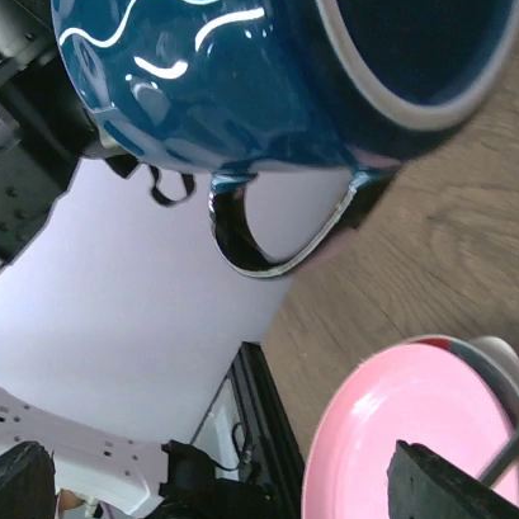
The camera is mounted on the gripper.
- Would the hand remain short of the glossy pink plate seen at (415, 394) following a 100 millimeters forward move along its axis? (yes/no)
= Yes
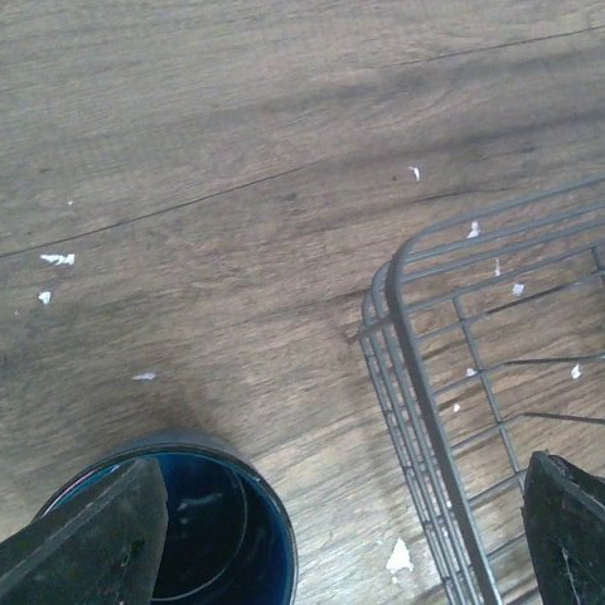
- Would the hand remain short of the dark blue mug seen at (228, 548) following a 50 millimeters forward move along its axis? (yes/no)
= Yes
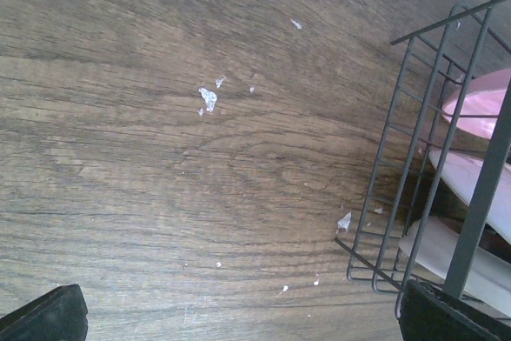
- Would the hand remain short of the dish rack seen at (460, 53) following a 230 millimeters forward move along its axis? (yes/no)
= Yes
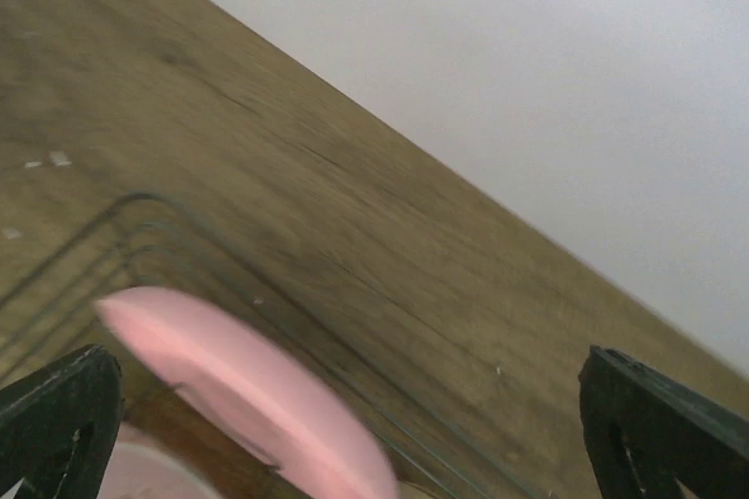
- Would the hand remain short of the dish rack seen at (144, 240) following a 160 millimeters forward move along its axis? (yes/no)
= Yes
